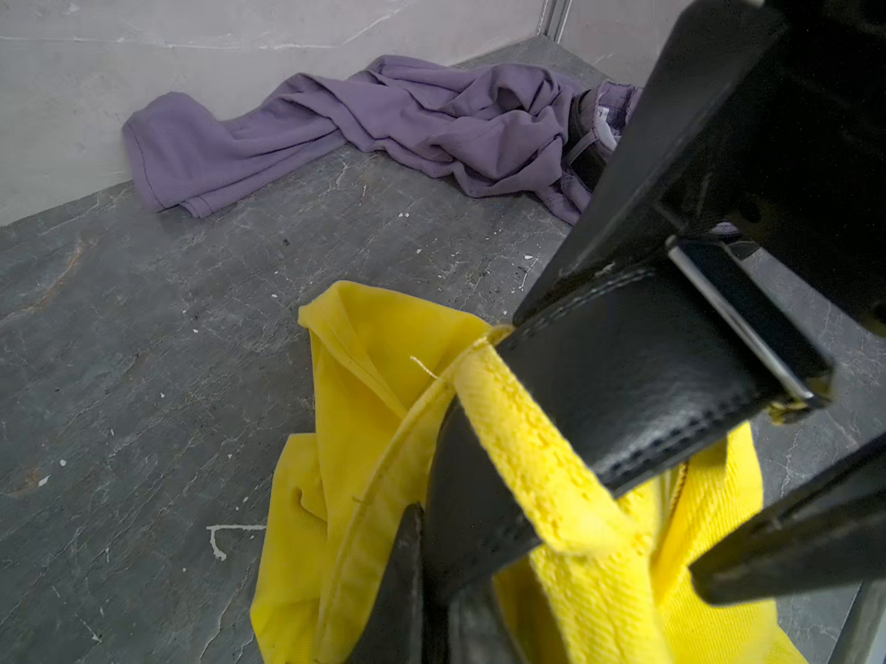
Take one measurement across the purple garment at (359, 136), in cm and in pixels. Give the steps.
True size ≈ 47.6 cm
Edge pixels: (123, 133), (566, 140)
Size in pixels = sqrt((566 - 123)^2 + (140 - 133)^2) = 443 px
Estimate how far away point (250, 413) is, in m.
0.307
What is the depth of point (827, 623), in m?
0.272
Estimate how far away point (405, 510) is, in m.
0.092
